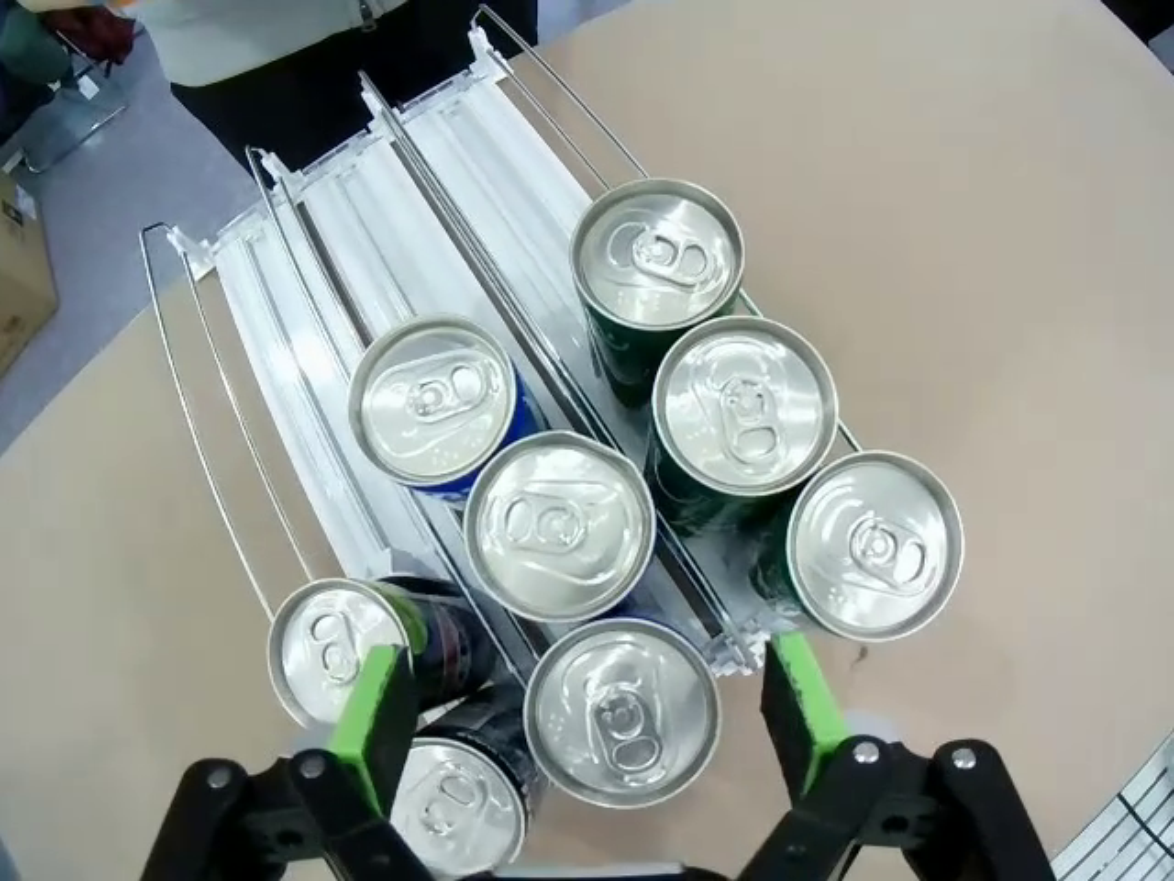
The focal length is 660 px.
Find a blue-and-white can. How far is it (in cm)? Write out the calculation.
Location: (443, 399)
Edge pixels: (375, 461), (500, 345)
Size in pixels = √((500 − 375)² + (461 − 345)²) = 171 px
Real size ≈ 5.0 cm
Depth = focal length × real size / size in pixels = 660 × 5.0 / 171 = 19.3 cm
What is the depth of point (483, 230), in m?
0.348
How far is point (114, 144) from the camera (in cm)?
157.5
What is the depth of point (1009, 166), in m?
0.338
